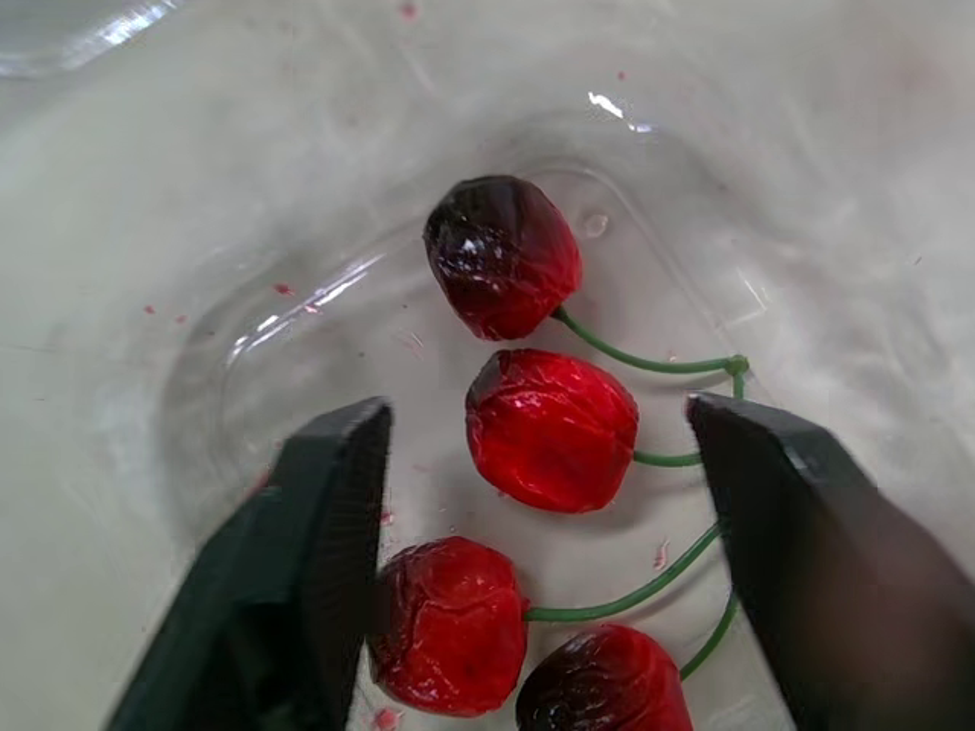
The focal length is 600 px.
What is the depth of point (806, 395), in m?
0.121
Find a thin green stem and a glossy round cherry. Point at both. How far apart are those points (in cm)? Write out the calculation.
Thin green stem: at (733, 364), depth ≈ 12.3 cm
Glossy round cherry: at (503, 252), depth ≈ 11.0 cm
Offset in the image plane ≈ 5.2 cm
Depth offset = 12.3 − 11.0 = 1.3 cm
Distance = √(offset in the image plane² + depth offset²) = √(5.2² + 1.3²) = 5.4 cm
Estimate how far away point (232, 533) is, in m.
0.066
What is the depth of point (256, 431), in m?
0.127
